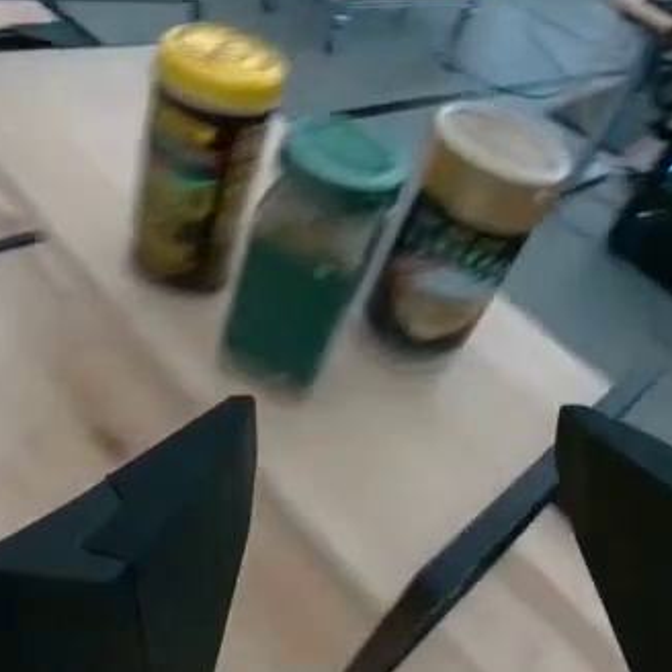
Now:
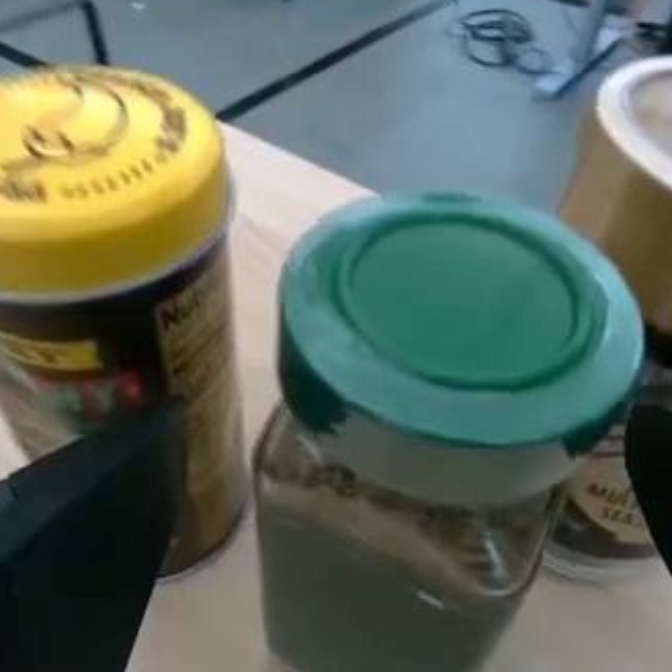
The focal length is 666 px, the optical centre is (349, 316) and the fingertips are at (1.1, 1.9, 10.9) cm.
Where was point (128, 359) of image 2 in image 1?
[220, 146]
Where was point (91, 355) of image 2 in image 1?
[210, 137]
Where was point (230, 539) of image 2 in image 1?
[219, 291]
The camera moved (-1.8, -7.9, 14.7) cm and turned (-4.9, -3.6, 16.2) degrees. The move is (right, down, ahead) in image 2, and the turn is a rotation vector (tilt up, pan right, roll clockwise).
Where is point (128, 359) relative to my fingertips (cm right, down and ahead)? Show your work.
In image 1: (220, 146)
Lens distortion: small
With the camera's turn undone = (220, 146) rotated by (4.9, 3.6, -16.2) degrees = (209, 125)
Shift in y = 125 - 359 = -234 px
Pixels from centre = 125 - 316 = -191 px
Depth = (focal length * move down - pixels from centre * move ahead) / shift = (666 * (-7.9) - (-191) * 14.7) / (-234) = (-5261.4 - (-2807.7)) / (-234) = -2453.7 / (-234) = 10.5 cm
Right of the camera = (x - centre x) * depth / focal length = (128 - 349) * 10.5 / 666 = -3.5 cm
Down from the camera = (y - centre y) * depth / focal length = (359 - 316) * 10.5 / 666 = 0.7 cm
From the fingertips = (right, down, depth) - fingertips = (-3.5, 0.7, 10.5) - (1.1, 1.9, 10.9) = (-4.6, -1.2, -0.4) cm
Between the fingers? maybe
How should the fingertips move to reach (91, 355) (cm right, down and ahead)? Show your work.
In image 1: (210, 137)
Lens distortion: small
With the camera's turn undone = (210, 137) rotated by (4.9, 3.6, -16.2) degrees = (197, 119)
Shift in y = 119 - 355 = -236 px
Pixels from centre = 119 - 316 = -197 px
Depth = (focal length * move down - pixels from centre * move ahead) / shift = (666 * (-7.9) - (-197) * 14.7) / (-236) = (-5261.4 - (-2895.9)) / (-236) = -2365.5 / (-236) = 10.0 cm
Right of the camera = (x - centre x) * depth / focal length = (91 - 349) * 10.0 / 666 = -3.9 cm
Down from the camera = (y - centre y) * depth / focal length = (355 - 316) * 10.0 / 666 = 0.6 cm
From the fingertips = (right, down, depth) - fingertips = (-3.9, 0.6, 10.0) - (1.1, 1.9, 10.9) = (-5.0, -1.3, -0.9) cm
Between the fingers? maybe
